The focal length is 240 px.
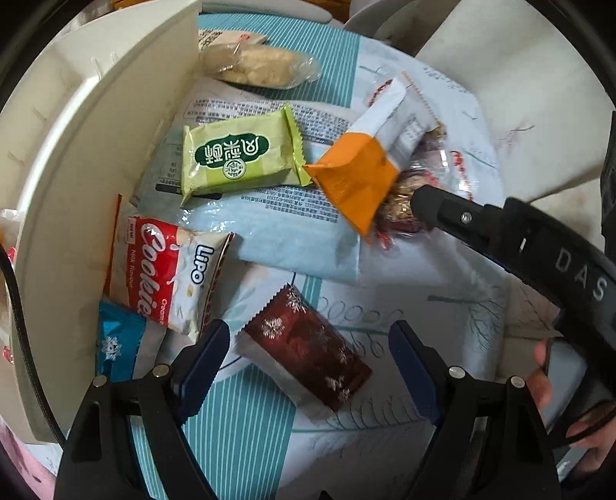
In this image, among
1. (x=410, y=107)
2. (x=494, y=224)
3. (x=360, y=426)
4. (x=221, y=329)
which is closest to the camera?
(x=494, y=224)

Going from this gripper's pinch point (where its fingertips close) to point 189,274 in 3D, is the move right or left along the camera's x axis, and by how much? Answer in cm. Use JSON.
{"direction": "left", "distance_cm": 6.0}

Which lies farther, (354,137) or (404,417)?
(404,417)

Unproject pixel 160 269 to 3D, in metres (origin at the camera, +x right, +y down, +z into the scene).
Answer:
(-0.078, 0.005, 0.110)

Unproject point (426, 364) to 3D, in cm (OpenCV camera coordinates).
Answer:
(4.5, 3.9, 7.4)

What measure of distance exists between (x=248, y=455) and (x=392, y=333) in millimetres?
140

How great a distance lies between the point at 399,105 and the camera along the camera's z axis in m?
0.120

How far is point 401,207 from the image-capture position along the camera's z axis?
139mm

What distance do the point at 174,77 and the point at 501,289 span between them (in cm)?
34.6

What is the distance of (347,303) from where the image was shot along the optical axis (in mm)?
155

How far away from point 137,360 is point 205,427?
67 mm

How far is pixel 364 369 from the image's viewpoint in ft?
0.477

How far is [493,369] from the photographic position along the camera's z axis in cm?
18.1

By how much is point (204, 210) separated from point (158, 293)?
0.054 meters

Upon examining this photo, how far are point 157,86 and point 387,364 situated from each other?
9.67 inches

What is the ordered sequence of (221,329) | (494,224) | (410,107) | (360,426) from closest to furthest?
(494,224)
(221,329)
(410,107)
(360,426)

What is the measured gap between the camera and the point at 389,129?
0.384 feet

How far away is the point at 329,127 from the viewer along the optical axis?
0.432ft

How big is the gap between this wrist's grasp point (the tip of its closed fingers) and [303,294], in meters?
0.023

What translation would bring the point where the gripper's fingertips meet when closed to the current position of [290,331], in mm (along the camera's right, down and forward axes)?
(-9, 6, 3)

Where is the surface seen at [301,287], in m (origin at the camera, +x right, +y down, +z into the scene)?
(-0.003, 0.017, 0.150)

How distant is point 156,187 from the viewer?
0.117 meters

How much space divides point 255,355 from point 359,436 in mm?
110

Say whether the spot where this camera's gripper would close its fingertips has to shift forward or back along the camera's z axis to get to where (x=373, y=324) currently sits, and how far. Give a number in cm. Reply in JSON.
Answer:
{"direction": "forward", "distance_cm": 2.7}

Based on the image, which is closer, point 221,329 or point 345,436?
point 221,329

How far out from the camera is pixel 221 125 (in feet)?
0.340

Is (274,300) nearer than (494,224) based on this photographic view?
No
